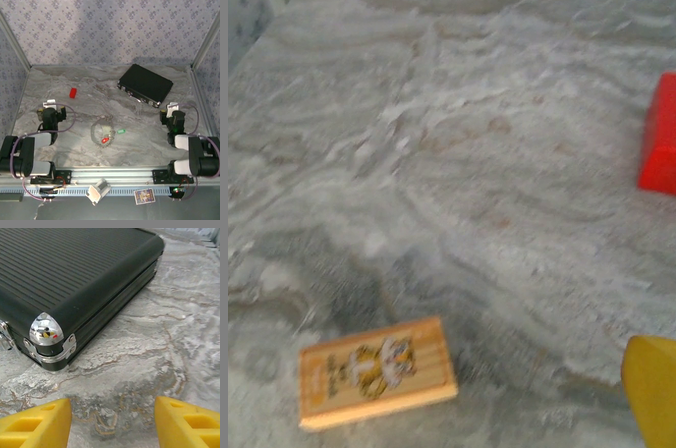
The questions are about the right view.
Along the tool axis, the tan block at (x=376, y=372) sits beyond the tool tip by 43 mm.
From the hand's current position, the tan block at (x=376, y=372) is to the left.
